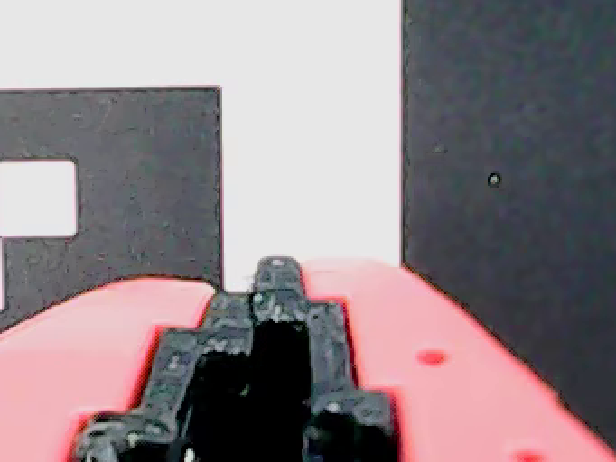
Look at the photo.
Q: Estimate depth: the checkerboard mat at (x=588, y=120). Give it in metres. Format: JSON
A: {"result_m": 0.096}
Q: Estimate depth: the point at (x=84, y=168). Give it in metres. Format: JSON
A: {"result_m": 0.093}
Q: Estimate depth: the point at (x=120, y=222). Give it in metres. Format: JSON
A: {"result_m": 0.094}
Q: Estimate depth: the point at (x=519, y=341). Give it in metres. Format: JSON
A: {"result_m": 0.096}
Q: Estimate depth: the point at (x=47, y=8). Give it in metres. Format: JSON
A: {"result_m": 0.093}
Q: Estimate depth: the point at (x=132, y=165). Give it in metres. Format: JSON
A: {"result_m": 0.094}
